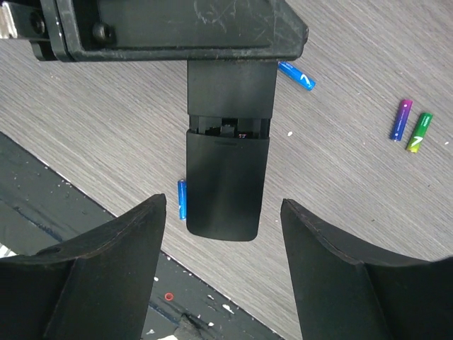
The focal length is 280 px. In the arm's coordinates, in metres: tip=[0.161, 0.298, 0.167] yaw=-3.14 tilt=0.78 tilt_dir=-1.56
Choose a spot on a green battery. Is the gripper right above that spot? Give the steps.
Green battery: pixel (425, 118)
Going straight down, the gripper lands at: (222, 203)
Gap right in the picture ≈ 0.207 m
Gap up in the picture ≈ 0.060 m
Picture right, in the arm's axes = (cos(yaw), sin(yaw)) = (cos(-3.14), sin(-3.14)) = (-1.000, -0.002)
Picture up, in the arm's axes = (-sin(yaw), cos(yaw)) = (0.002, -1.000)
Move = gap right × picture right + gap up × picture up = 0.207 × (-1.000, -0.002) + 0.060 × (0.002, -1.000) = (-0.207, -0.060) m
New position = tip + move = (0.161, 0.298) + (-0.207, -0.060) = (-0.046, 0.238) m
Distance to move = √((-0.207)² + (-0.060)²) = 0.216 m
Lined up (within 0.02 m)? 0.216 ≥ 0.02, so no
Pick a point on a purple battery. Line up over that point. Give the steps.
Purple battery: pixel (406, 104)
Going straight down, the gripper lands at: (222, 203)
Gap right in the picture ≈ 0.185 m
Gap up in the picture ≈ 0.074 m
Picture right, in the arm's axes = (cos(yaw), sin(yaw)) = (cos(-3.14), sin(-3.14)) = (-1.000, -0.002)
Picture up, in the arm's axes = (-sin(yaw), cos(yaw)) = (0.002, -1.000)
Move = gap right × picture right + gap up × picture up = 0.185 × (-1.000, -0.002) + 0.074 × (0.002, -1.000) = (-0.185, -0.074) m
New position = tip + move = (0.161, 0.298) + (-0.185, -0.074) = (-0.024, 0.224) m
Distance to move = √((-0.185)² + (-0.074)²) = 0.199 m
Lined up before the move (within 0.02 m)? 0.199 ≥ 0.02, so no
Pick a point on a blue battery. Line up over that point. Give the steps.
Blue battery: pixel (296, 74)
Going straight down, the gripper lands at: (222, 203)
Gap right in the picture ≈ 0.069 m
Gap up in the picture ≈ 0.102 m
Picture right, in the arm's axes = (cos(yaw), sin(yaw)) = (cos(-3.14), sin(-3.14)) = (-1.000, -0.002)
Picture up, in the arm's axes = (-sin(yaw), cos(yaw)) = (0.002, -1.000)
Move = gap right × picture right + gap up × picture up = 0.069 × (-1.000, -0.002) + 0.102 × (0.002, -1.000) = (-0.069, -0.102) m
New position = tip + move = (0.161, 0.298) + (-0.069, -0.102) = (0.092, 0.196) m
Distance to move = √((-0.069)² + (-0.102)²) = 0.123 m
Lined up before the move (within 0.02 m)? 0.123 ≥ 0.02, so no
